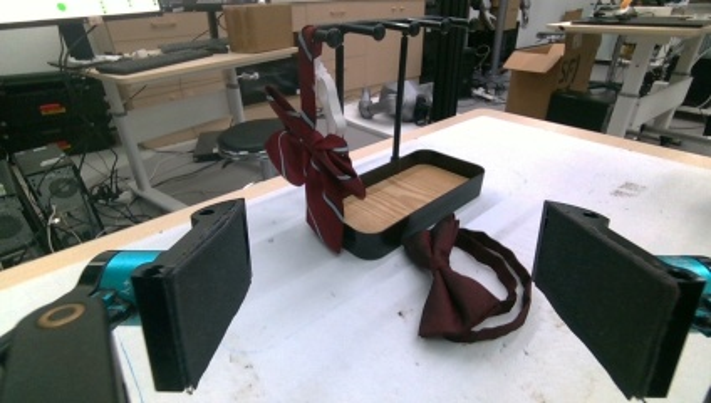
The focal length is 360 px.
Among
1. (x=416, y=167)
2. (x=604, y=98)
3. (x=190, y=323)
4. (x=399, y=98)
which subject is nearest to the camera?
(x=190, y=323)

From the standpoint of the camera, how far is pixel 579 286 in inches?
3.21

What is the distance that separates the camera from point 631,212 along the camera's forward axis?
1.286 feet

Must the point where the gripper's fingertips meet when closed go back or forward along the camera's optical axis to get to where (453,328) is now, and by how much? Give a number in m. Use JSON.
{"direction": "forward", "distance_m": 0.127}

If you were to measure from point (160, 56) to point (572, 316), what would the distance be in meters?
1.639

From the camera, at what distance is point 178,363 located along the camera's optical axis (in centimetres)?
6.6

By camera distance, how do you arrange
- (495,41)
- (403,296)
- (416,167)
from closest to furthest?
(403,296) → (416,167) → (495,41)

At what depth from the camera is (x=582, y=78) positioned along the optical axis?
2.250 m

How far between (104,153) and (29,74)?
1.822ft

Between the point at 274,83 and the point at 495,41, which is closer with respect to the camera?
the point at 274,83

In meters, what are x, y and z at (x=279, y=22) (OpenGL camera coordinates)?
(-0.322, 0.761, -1.553)

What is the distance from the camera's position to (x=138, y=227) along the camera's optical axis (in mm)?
421

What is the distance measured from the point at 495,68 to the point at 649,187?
11.391ft

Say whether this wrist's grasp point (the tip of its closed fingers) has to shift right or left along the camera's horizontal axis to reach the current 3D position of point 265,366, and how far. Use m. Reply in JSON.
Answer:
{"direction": "left", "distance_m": 0.069}

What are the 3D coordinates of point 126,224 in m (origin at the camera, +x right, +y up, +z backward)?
(-0.971, -0.103, -1.540)

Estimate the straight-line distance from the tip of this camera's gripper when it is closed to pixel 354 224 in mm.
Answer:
255

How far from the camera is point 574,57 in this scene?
2075 mm

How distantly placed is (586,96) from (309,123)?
7.122 ft

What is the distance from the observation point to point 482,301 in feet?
0.789

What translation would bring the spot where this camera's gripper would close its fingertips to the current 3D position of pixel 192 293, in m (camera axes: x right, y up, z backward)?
(-0.042, -0.011, 0.044)

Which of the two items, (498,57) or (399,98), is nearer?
(399,98)

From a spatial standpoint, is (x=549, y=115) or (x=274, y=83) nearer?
(x=549, y=115)

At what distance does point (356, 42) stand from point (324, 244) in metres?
3.019

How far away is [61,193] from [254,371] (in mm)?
1496

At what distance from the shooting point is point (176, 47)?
5.219ft

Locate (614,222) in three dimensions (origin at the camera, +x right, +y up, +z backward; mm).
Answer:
(272, -23, -376)

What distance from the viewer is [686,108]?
2595 mm
